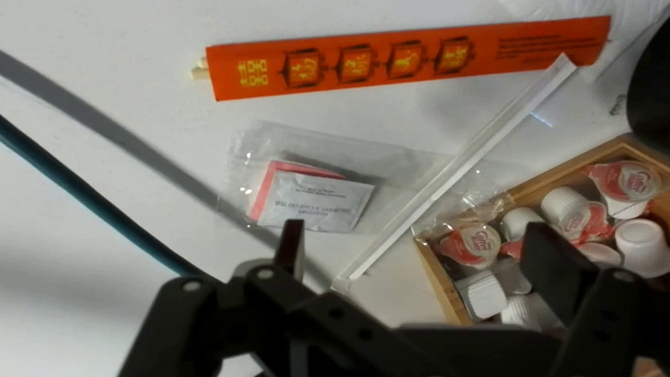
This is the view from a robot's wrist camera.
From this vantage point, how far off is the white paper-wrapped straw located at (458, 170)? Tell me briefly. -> The camera is 27.3 centimeters from the white paper-wrapped straw located at (458, 170).
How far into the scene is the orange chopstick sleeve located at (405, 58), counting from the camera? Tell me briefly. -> I'd estimate 21.3 centimeters.
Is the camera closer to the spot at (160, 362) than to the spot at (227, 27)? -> yes
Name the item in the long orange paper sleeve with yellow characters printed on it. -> A pair of chopsticks
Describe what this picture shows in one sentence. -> A black gripper is over a white surface with chopsticks in an orange paper sleeve, a clear plastic packet, a long thin white wrapped item and a wooden box of small creamer cups.
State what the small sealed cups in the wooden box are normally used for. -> Adding creamer to coffee
